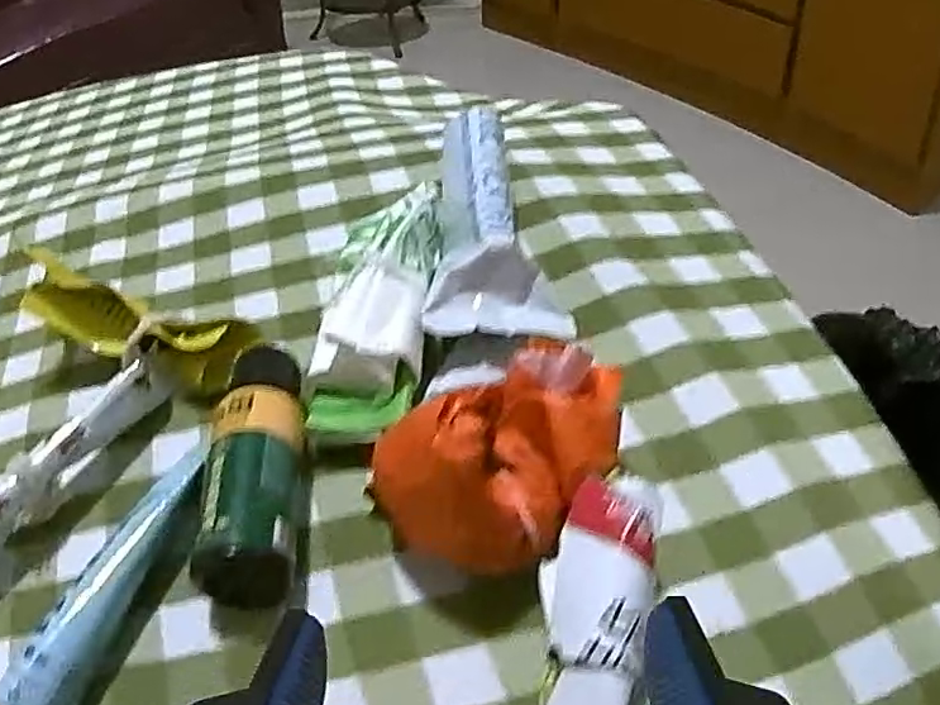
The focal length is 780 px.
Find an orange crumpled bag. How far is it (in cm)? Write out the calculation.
Pixel: (499, 457)
Edge pixels: (392, 530), (619, 409)
Apparent size = √((619 - 392)² + (530 - 409)²) = 257 px
True size ≈ 5.4 cm
Depth = focal length × true size / apparent size = 780 × 5.4 / 257 = 16.4 cm
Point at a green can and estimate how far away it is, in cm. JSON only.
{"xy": [251, 471], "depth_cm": 16.5}
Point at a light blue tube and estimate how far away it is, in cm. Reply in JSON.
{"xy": [106, 608], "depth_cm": 15.3}
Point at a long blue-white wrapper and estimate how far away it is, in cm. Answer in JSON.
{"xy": [478, 180], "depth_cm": 22.4}
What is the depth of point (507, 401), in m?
0.158
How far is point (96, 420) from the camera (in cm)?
18.5
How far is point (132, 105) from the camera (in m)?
0.408
